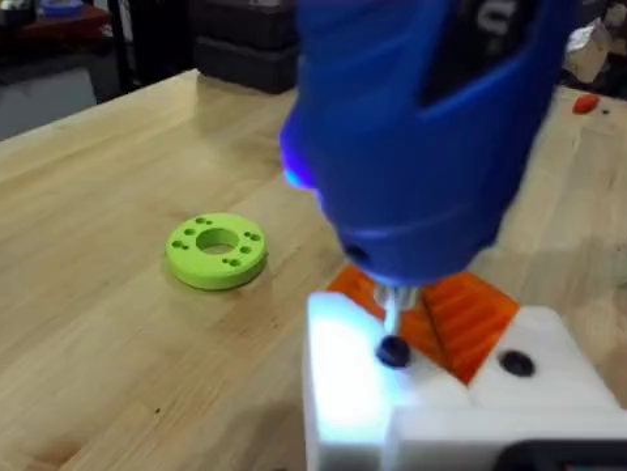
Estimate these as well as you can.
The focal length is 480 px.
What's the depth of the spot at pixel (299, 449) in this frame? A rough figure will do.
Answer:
30 cm
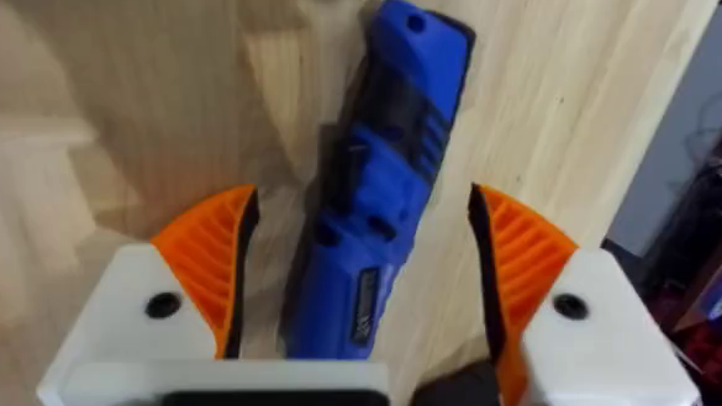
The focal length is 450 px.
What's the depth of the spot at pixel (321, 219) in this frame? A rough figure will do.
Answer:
20 cm
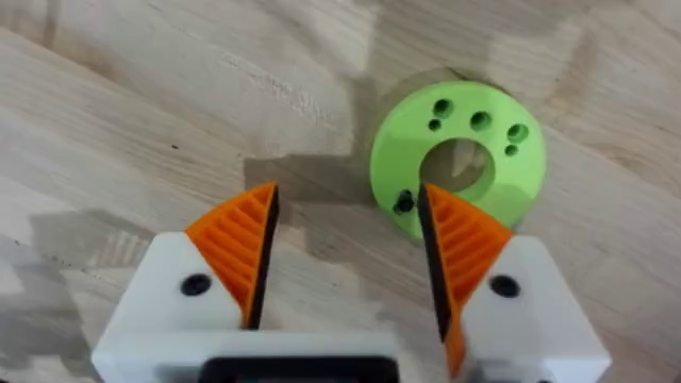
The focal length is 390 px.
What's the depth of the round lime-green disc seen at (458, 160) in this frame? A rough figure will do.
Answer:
22 cm
